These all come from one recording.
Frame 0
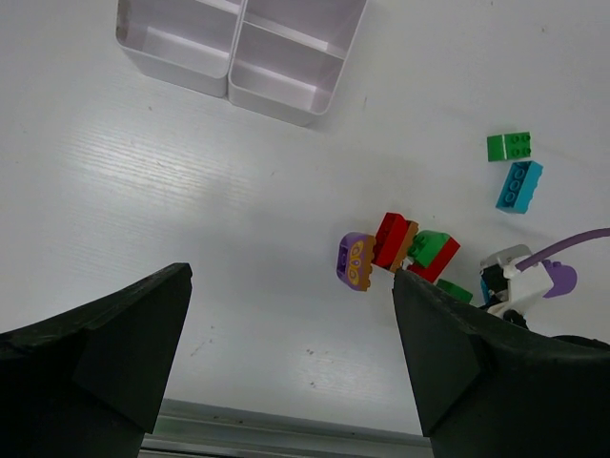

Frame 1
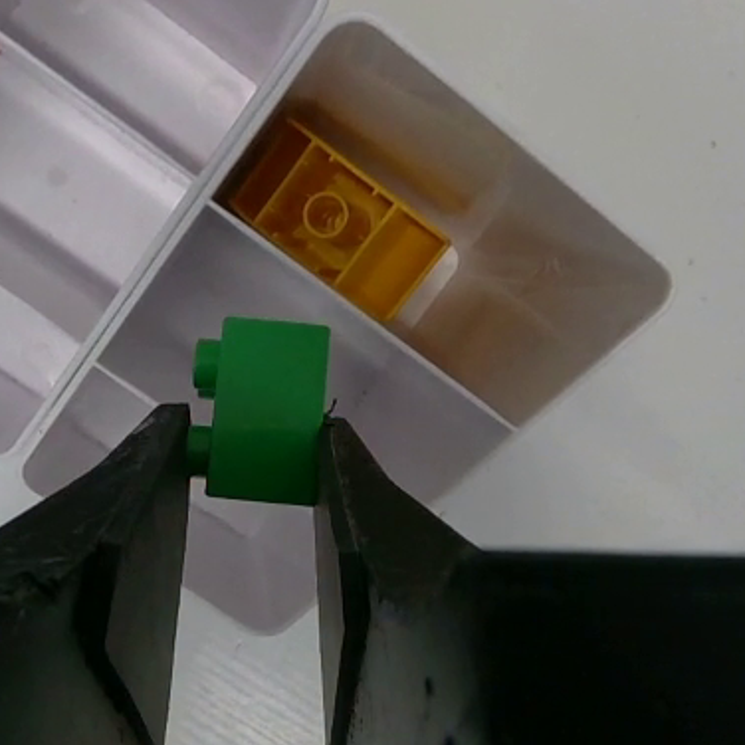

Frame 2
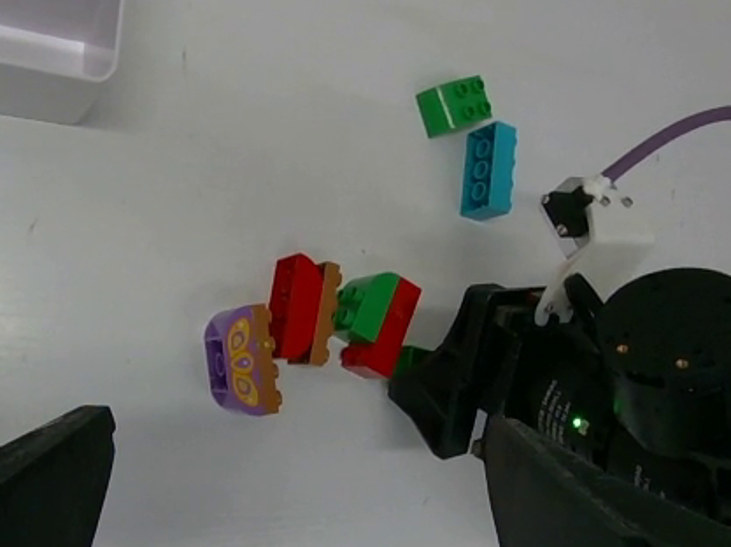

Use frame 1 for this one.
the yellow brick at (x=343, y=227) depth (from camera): 23 cm
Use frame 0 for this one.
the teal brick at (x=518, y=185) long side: 7 cm
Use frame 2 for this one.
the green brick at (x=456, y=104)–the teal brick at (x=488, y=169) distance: 5 cm
